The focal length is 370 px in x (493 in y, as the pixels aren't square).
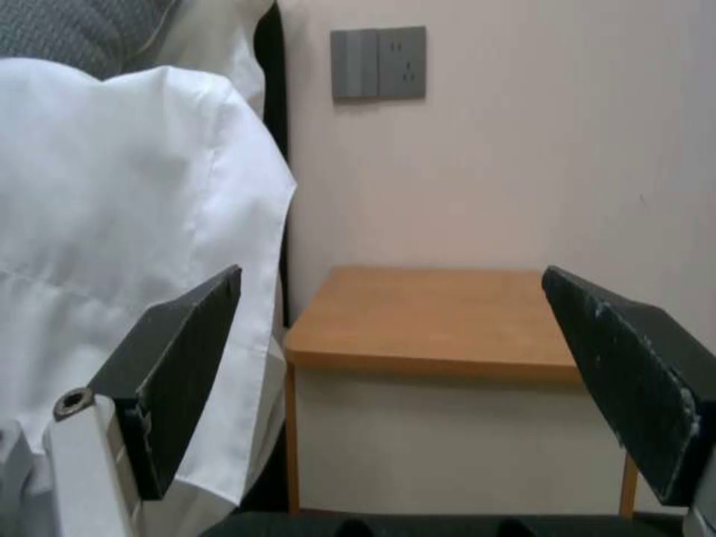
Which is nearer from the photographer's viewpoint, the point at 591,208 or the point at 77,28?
the point at 77,28

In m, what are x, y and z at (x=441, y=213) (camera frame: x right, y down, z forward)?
(0.153, -0.077, 0.681)

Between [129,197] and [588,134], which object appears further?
[588,134]

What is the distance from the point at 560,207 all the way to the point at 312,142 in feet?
1.52

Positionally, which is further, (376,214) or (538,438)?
(376,214)

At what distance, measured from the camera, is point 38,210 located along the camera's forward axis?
0.12 m

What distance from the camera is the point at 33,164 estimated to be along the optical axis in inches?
4.92

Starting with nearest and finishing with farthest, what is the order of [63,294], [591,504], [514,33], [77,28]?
[63,294], [77,28], [591,504], [514,33]

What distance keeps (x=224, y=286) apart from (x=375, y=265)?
60.6 cm

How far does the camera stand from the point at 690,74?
0.60 meters

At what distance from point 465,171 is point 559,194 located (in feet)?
0.55

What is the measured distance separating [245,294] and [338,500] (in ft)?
1.15

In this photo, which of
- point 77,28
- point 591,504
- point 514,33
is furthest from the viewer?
point 514,33

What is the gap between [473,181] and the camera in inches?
26.20

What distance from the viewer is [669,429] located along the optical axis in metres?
0.07

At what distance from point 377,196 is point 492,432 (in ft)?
1.29

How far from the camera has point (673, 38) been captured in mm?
596

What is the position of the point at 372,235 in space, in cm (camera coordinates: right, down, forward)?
(2.6, -4.8, 69.9)

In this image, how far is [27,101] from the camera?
0.13 m

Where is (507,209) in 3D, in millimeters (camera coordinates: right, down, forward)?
(272, -82, 667)

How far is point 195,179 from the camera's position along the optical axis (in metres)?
0.14

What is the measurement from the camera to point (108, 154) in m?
0.13

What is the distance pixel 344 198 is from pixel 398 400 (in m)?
0.37
